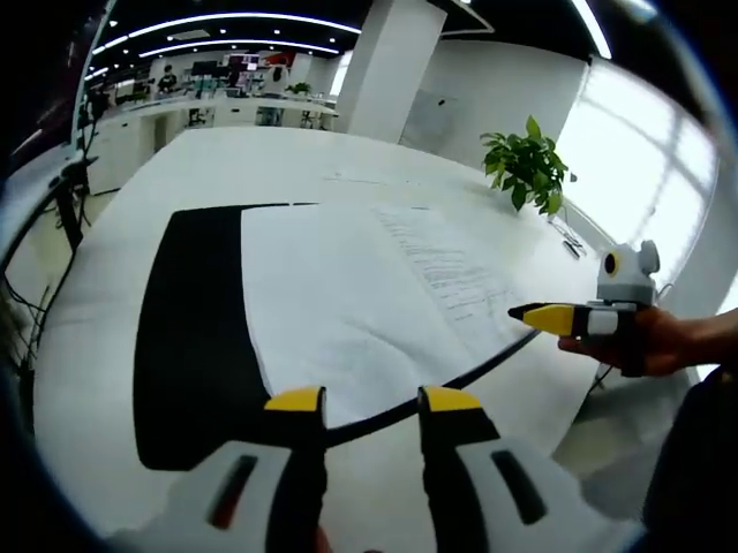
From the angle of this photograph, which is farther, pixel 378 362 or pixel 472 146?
pixel 472 146

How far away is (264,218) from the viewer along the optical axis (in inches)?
11.75

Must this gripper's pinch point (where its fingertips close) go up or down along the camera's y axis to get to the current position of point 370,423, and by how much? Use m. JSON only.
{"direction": "down", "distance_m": 0.048}

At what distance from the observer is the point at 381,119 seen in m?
2.50

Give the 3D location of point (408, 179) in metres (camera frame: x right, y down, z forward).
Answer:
(0.102, -0.268, 0.628)

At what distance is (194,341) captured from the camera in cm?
15.2

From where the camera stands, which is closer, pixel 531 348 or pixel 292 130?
pixel 531 348

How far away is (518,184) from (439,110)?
9.161 feet

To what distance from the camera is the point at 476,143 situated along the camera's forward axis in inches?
93.76

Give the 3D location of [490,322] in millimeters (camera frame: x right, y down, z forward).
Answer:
(139, 54, 258)

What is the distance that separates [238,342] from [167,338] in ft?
0.22

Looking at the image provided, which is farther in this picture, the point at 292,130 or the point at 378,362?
the point at 292,130

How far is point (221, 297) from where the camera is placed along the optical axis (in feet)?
0.63

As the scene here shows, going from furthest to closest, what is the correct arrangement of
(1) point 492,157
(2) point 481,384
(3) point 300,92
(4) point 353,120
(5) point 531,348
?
(3) point 300,92, (4) point 353,120, (1) point 492,157, (5) point 531,348, (2) point 481,384

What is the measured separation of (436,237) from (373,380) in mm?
267

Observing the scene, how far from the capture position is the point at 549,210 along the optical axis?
29.70 inches

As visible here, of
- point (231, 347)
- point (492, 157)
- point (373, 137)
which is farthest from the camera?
point (373, 137)

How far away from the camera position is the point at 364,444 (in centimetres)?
14.0

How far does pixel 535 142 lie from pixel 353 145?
2.189ft

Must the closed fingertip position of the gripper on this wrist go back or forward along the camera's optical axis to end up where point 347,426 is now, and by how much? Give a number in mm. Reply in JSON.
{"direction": "forward", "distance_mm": 31}

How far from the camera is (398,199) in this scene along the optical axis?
0.48 meters

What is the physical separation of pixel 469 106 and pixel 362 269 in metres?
3.19

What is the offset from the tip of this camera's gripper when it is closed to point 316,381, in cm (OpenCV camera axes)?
(-4.4, 1.9, 4.7)

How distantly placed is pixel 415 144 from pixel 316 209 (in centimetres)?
344.8

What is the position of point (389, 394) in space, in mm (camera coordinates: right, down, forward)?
(13, 90, 168)

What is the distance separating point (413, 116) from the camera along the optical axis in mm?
3025

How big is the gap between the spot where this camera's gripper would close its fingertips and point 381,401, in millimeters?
59
